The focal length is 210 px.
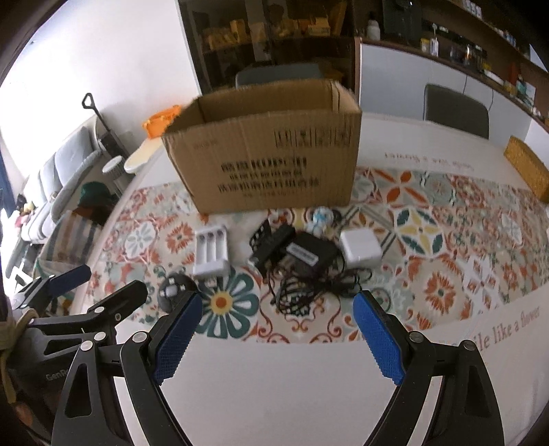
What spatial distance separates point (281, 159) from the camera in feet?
0.757

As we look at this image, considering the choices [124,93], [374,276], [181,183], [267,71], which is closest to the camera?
[374,276]

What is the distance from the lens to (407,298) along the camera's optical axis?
0.677ft

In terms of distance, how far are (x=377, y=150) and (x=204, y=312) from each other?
0.436 metres

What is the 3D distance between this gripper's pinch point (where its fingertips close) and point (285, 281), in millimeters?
104

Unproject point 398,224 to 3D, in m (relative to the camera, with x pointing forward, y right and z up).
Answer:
(0.269, 0.175, 0.016)

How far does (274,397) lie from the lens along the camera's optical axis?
16.5cm

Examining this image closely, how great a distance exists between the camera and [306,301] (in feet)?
0.717

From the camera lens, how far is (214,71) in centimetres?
86.9

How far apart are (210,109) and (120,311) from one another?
0.329 meters

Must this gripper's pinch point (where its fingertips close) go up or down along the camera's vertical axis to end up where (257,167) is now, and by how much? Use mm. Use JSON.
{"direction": "up", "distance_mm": 118}

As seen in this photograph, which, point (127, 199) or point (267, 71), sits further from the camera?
point (267, 71)

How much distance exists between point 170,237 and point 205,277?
0.111 metres

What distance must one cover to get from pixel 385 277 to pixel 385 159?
26.1 cm

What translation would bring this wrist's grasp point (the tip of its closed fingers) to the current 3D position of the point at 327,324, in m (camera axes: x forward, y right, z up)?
(0.077, 0.052, -0.056)

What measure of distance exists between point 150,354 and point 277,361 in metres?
0.160

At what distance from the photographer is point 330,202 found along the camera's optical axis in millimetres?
291

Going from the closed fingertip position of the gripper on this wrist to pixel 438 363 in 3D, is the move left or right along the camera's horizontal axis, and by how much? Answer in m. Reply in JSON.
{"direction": "right", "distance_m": 0.063}

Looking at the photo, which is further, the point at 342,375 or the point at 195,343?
the point at 195,343

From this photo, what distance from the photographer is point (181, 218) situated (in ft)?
1.075

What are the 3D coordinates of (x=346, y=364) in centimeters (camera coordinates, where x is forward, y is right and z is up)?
(17.7, 6.9, -13.0)

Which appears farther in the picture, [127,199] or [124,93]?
[124,93]

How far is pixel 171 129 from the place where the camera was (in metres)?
0.224

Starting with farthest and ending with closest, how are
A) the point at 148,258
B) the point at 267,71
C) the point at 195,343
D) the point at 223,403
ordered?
the point at 267,71 → the point at 148,258 → the point at 195,343 → the point at 223,403

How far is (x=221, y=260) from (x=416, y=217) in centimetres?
28.7

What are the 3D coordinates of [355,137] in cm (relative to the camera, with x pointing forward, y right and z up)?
(20.0, 8.4, 10.8)

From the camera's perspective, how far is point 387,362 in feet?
0.217
